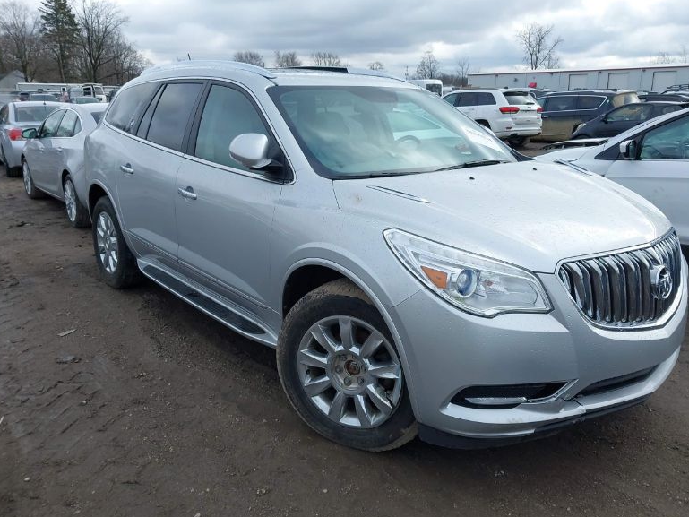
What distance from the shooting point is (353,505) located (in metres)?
2.55

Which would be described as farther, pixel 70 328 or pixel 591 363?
pixel 70 328

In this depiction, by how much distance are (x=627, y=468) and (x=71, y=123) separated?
8082 mm

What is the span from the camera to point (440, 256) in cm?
243

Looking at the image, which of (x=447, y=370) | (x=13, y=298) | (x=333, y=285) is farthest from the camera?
(x=13, y=298)

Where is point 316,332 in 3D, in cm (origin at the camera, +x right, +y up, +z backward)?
(-14, -37, -286)

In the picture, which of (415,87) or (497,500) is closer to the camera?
(497,500)

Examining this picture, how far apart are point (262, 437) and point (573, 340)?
1.64m

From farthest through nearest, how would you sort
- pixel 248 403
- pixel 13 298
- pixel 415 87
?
pixel 13 298 → pixel 415 87 → pixel 248 403

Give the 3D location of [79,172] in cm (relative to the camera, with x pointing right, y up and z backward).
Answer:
(-335, 109, -733)

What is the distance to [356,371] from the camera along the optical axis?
280 cm

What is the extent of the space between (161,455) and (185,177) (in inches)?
70.7

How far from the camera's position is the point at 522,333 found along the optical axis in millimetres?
2293

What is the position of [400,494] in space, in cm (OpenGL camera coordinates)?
(25, -106, -262)

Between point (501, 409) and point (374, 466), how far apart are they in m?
0.74

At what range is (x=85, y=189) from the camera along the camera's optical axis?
18.5 ft

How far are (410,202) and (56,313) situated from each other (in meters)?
3.49

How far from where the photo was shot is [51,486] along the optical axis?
8.77ft

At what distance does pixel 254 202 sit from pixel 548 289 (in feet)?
5.47

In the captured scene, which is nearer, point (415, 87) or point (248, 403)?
point (248, 403)

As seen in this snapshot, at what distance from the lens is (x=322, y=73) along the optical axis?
13.1 ft

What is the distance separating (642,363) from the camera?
99.9 inches

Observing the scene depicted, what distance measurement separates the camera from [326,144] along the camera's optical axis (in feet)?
10.8
